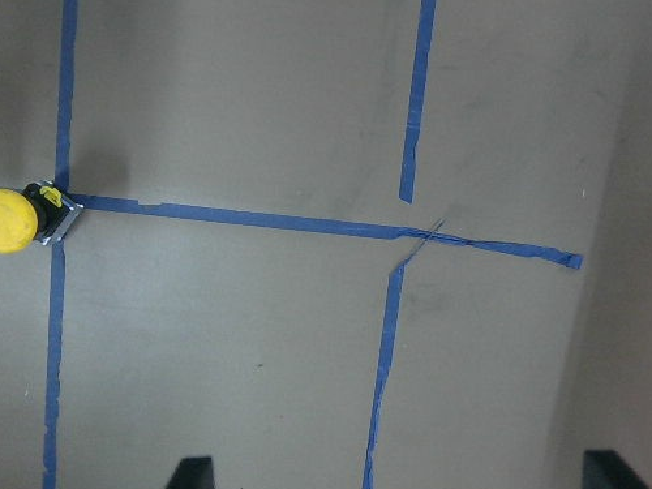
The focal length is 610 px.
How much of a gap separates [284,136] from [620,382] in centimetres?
31.2

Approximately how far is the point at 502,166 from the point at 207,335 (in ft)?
0.810

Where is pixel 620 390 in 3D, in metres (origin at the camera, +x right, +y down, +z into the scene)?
(0.224, 0.112, 0.453)

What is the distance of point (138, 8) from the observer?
0.416 m

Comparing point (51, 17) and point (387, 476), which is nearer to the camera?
point (51, 17)

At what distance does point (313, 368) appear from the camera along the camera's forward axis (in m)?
0.452

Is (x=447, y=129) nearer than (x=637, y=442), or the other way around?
(x=447, y=129)

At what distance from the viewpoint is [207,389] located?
17.92 inches

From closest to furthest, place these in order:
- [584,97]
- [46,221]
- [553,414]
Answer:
[46,221] < [584,97] < [553,414]

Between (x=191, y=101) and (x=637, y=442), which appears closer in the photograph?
(x=191, y=101)

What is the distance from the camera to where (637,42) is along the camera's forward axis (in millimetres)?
415

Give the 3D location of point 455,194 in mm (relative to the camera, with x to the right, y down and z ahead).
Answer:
(93, -36, 432)

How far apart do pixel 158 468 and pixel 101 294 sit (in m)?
0.141

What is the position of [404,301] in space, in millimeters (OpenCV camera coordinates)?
(58, 42, 444)

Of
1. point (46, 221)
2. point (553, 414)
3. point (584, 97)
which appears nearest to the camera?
point (46, 221)

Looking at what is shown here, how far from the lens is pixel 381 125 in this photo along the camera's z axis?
426mm

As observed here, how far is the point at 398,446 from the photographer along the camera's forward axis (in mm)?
461

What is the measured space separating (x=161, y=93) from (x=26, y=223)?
0.128 m

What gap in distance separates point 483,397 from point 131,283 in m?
0.275

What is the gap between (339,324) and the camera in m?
0.447

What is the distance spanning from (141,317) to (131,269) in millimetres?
36

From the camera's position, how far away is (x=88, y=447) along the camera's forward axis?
46.3cm

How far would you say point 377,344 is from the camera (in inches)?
17.69
